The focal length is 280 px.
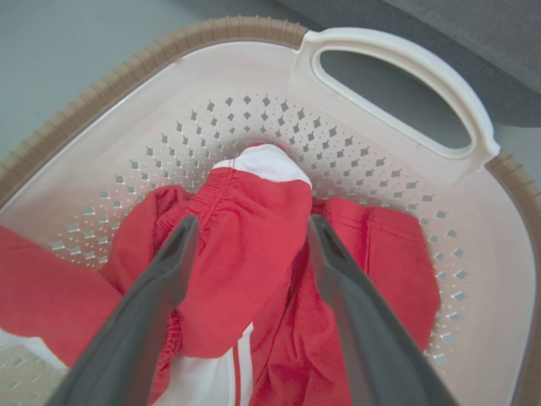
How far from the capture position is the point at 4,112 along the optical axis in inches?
10.54

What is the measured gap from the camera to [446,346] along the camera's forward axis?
0.497 ft

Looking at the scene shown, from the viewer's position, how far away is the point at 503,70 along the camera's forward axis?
0.226m

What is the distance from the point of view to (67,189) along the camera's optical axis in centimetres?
14.2

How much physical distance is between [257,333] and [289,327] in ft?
0.073

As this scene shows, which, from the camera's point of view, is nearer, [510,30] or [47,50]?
[510,30]

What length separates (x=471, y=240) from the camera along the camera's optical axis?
0.166m

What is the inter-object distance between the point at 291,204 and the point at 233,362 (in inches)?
4.49

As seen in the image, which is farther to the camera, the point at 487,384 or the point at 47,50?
the point at 47,50

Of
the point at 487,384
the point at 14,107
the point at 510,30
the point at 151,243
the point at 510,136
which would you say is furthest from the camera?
the point at 510,136

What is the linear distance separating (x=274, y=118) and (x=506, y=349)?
0.192 metres

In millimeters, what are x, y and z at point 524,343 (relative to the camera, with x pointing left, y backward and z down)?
(-114, -119, 63)

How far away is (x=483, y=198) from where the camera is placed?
0.158 m

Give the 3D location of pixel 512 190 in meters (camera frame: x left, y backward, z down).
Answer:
(-0.127, -0.145, -0.007)

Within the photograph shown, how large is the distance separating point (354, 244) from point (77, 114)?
0.592 ft

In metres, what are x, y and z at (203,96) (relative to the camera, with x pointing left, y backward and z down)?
(0.045, -0.186, -0.073)

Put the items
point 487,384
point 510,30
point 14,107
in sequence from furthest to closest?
point 14,107
point 510,30
point 487,384

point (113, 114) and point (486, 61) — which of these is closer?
point (113, 114)

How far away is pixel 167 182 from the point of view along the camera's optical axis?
215mm

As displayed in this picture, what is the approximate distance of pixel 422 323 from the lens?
16.8 centimetres

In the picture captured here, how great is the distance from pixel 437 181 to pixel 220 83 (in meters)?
0.155

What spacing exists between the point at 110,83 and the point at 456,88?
171 millimetres

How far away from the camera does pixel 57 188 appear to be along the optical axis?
0.444ft
